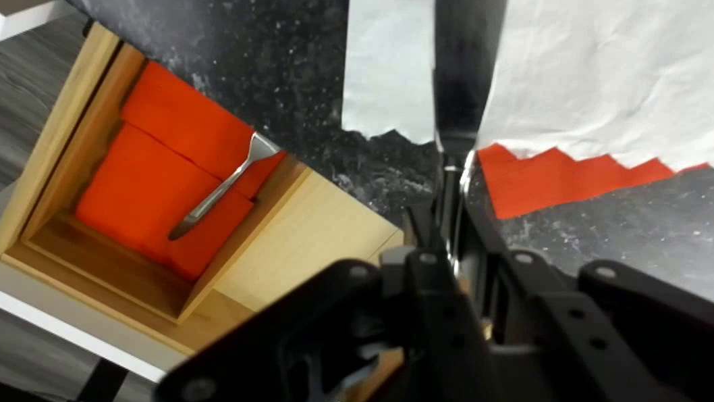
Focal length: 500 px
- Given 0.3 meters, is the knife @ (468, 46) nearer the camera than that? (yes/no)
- Yes
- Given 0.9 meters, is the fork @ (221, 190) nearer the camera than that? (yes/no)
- Yes
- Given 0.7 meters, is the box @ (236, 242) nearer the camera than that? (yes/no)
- Yes
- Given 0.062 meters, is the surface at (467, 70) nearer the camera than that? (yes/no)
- No
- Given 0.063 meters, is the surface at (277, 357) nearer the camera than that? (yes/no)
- No
